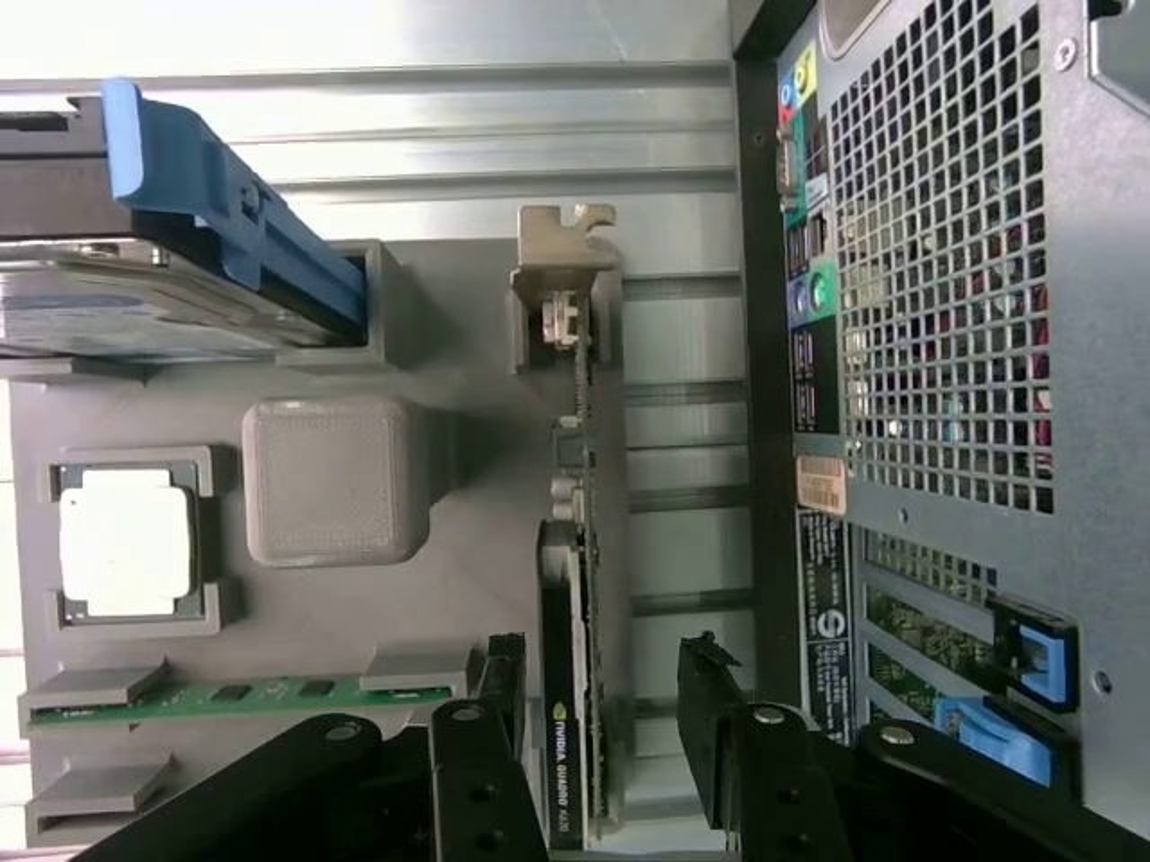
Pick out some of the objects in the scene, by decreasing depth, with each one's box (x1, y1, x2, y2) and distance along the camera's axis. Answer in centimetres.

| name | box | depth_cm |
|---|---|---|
| green RAM stick | [29, 677, 451, 727] | 24.1 |
| hard drive | [0, 81, 367, 363] | 10.5 |

